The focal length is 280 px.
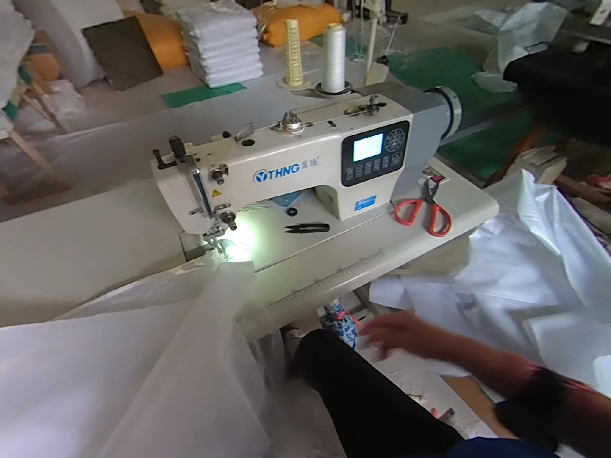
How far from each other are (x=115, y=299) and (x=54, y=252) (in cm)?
29.6

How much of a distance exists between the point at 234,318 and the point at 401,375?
874 mm

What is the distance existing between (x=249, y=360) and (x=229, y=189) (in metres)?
0.293

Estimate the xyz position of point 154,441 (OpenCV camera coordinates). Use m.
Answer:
(-0.199, 0.279, 0.374)

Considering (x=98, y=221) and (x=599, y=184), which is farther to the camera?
(x=599, y=184)

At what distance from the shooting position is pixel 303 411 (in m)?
1.039

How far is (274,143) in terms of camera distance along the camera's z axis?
472 mm

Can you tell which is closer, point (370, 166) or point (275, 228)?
point (370, 166)

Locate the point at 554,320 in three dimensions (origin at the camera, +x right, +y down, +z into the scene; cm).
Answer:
(59.1, 21.8, 67.8)

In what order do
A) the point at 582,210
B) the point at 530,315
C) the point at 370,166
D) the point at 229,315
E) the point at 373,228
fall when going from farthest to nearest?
the point at 582,210 > the point at 530,315 > the point at 373,228 > the point at 370,166 > the point at 229,315

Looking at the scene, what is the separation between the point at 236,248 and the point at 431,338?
1.333 ft

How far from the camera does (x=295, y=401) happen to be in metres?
1.052

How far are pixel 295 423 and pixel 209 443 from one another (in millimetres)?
730

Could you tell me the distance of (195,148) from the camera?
45.3cm

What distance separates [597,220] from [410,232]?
1.394 metres

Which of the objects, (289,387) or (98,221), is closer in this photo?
(98,221)

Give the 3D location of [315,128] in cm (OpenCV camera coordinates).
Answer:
(1.7, -17.6, 50.0)

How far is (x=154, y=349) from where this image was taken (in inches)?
18.35

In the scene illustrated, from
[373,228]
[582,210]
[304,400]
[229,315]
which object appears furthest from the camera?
[582,210]

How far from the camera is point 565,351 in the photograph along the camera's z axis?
2.091ft

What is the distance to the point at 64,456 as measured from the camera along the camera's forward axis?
39.0 cm

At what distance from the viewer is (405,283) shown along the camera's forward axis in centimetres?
91.5

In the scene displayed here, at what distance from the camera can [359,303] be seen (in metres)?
1.321
